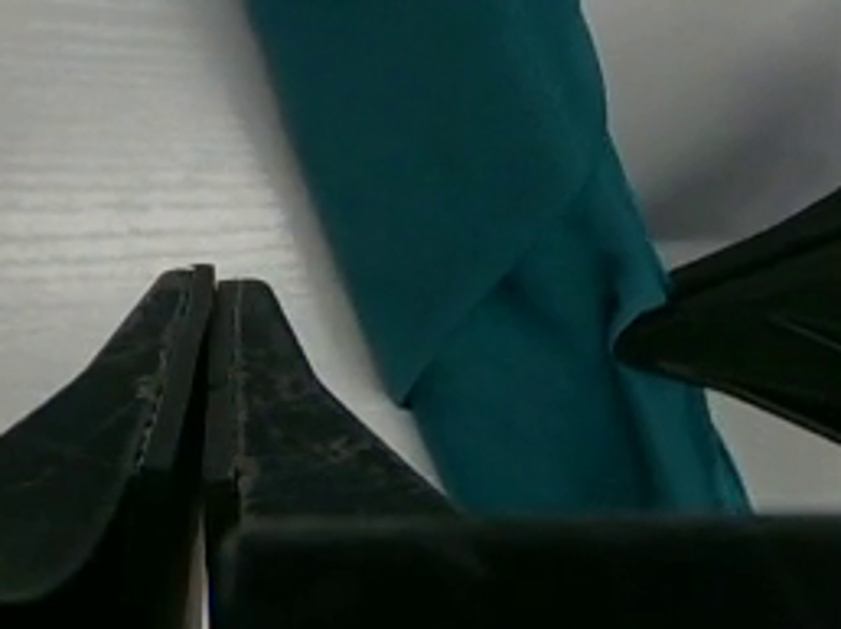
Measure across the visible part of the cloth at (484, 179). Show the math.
Real size ~ 6.9 cm
Edge pixels: (327, 231), (606, 140)
Size in the image = sqrt((606 - 327)**2 + (231 - 140)**2) = 293 px
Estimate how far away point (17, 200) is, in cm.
27.6
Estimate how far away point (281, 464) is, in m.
0.09
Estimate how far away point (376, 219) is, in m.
0.31
